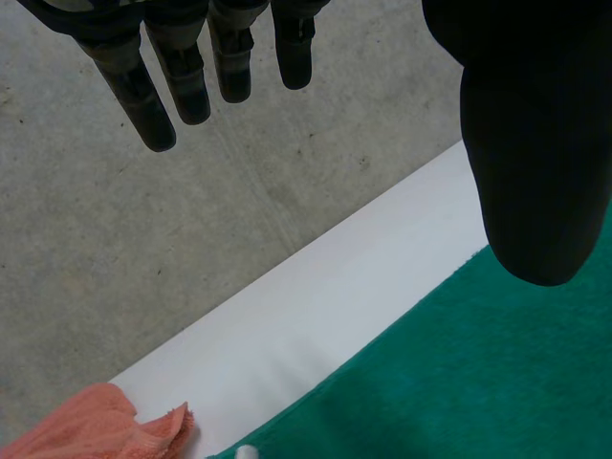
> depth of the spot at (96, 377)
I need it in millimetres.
About 559 mm.
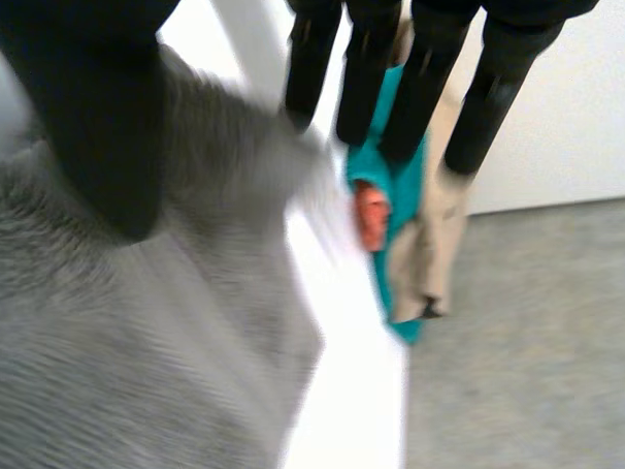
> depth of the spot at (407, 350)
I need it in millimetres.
About 685 mm.
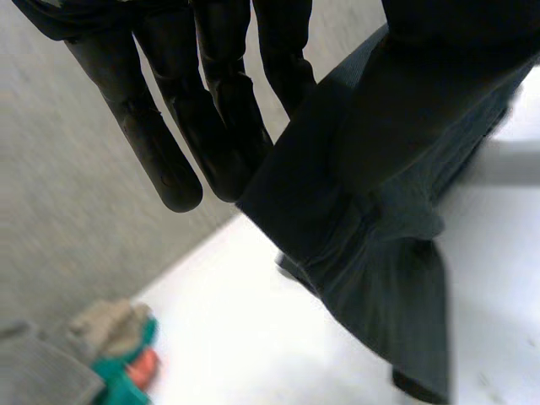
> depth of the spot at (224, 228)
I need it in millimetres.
About 840 mm.
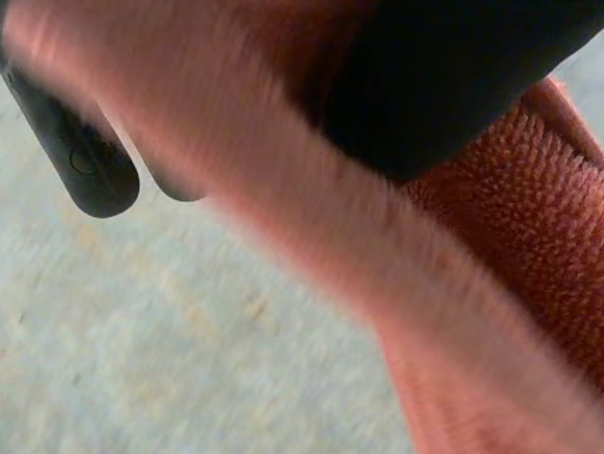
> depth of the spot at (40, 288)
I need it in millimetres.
About 592 mm.
